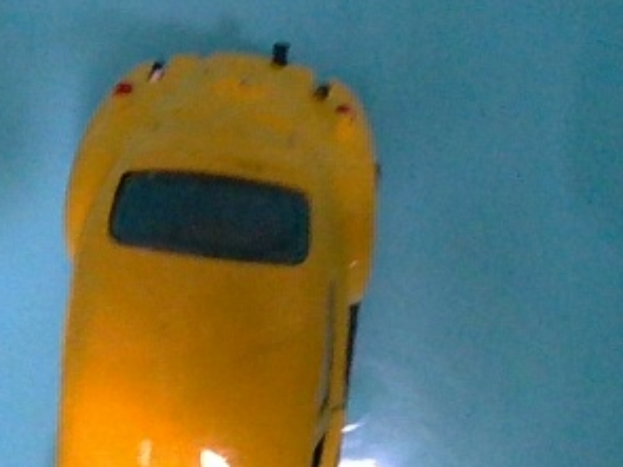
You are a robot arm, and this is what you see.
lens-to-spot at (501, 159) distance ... 5.7 in
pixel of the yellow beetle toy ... (212, 356)
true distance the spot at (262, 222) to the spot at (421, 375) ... 2.4 in
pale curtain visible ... false
